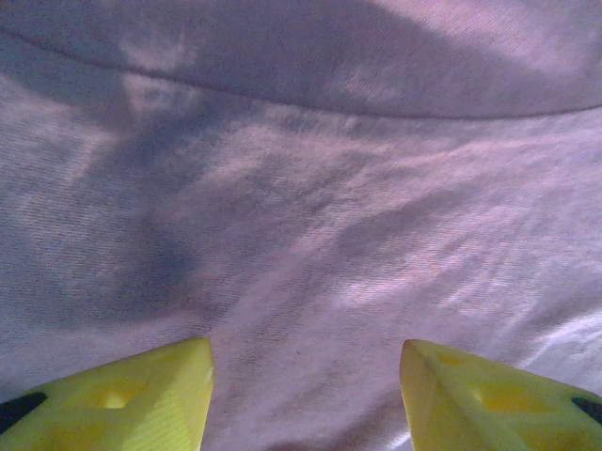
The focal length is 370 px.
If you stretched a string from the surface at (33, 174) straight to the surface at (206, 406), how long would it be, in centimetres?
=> 7.0 centimetres
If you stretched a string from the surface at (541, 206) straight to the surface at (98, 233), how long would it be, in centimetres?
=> 13.9 centimetres
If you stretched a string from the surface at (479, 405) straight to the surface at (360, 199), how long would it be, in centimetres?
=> 6.2 centimetres
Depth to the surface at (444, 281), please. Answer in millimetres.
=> 124 millimetres
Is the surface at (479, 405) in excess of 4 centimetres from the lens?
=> yes
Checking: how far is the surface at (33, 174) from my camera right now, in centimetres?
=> 8.7 centimetres
